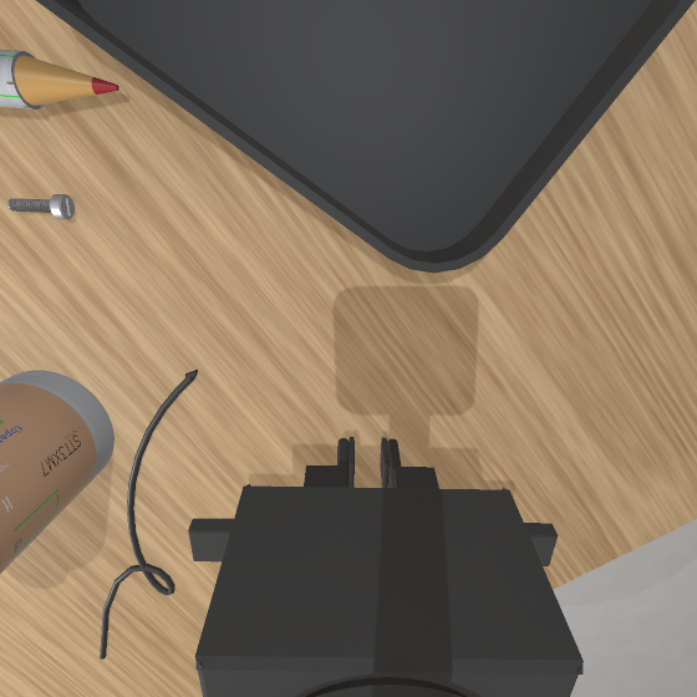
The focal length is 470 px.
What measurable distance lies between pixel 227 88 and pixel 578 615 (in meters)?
1.518

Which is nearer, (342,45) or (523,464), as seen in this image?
(342,45)

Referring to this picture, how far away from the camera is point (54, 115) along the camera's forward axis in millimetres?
178

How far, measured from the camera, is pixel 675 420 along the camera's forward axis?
0.663 ft

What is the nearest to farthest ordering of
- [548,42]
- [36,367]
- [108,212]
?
[548,42]
[108,212]
[36,367]

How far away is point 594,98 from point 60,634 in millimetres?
354

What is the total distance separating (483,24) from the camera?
0.158 m

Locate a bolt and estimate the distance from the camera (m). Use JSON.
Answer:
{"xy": [42, 205], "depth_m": 0.182}

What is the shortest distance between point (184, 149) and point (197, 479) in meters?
0.146

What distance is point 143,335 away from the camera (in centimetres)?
20.5

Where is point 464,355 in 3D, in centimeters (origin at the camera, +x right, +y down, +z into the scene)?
(4.9, 0.3, 19.8)

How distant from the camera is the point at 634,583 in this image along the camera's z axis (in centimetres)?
122.7

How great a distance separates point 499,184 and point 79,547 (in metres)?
0.263

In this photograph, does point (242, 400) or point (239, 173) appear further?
point (242, 400)

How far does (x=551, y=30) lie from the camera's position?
0.516 feet

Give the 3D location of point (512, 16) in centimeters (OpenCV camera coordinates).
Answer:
(5.4, -11.0, 15.7)

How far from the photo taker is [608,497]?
8.50 inches

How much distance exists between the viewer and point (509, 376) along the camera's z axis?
0.200 meters
